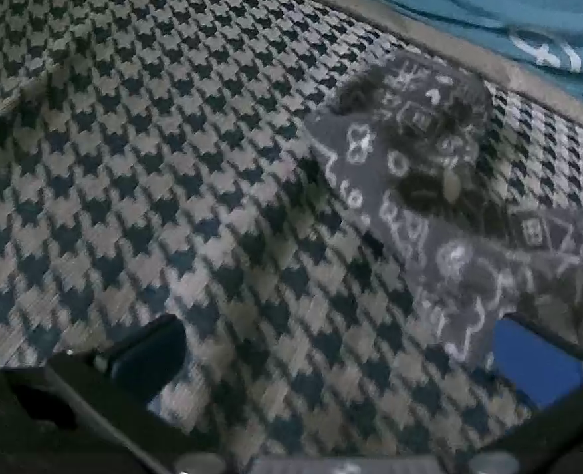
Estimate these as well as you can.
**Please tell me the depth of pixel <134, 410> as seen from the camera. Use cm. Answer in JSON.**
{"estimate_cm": 7.8}

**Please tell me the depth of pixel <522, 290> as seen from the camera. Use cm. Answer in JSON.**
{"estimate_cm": 19.0}

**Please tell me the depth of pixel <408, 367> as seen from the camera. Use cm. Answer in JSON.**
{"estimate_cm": 20.6}

